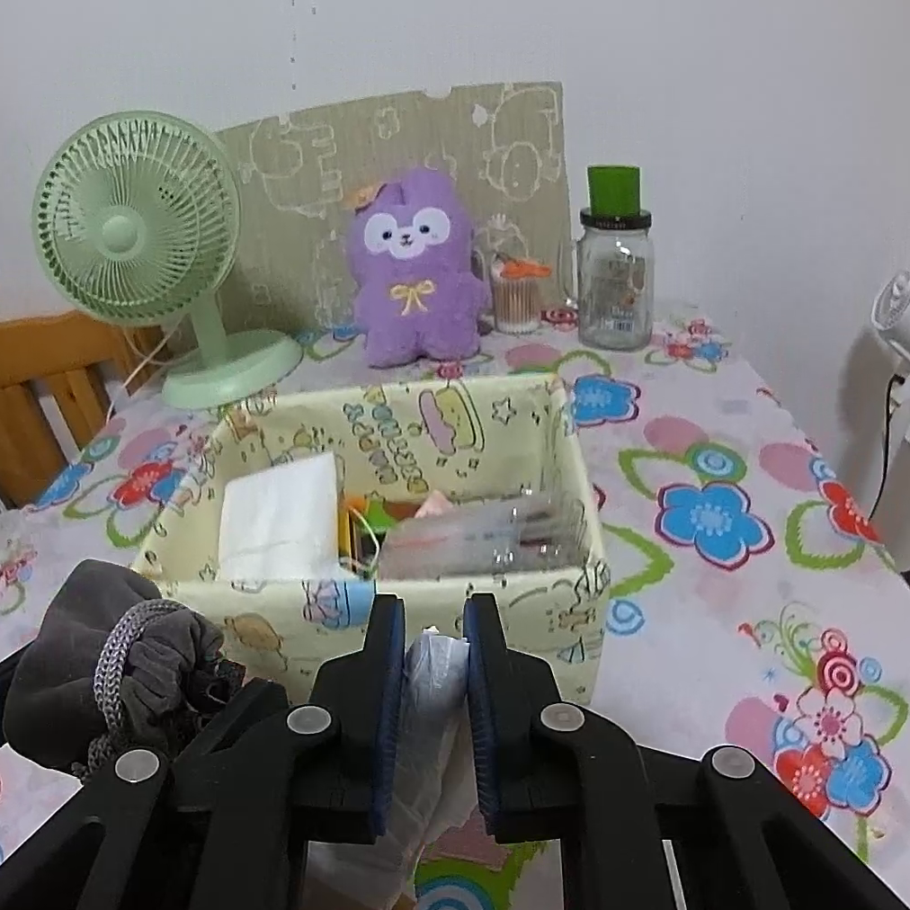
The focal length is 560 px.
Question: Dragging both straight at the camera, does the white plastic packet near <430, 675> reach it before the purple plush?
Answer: yes

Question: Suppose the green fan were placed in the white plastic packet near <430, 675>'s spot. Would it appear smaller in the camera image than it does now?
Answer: no

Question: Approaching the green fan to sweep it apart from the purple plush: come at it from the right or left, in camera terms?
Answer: right

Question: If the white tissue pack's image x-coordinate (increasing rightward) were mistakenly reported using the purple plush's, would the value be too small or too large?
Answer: too large

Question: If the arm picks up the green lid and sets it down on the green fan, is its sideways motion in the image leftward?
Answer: yes

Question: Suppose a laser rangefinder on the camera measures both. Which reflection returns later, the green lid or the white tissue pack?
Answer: the green lid

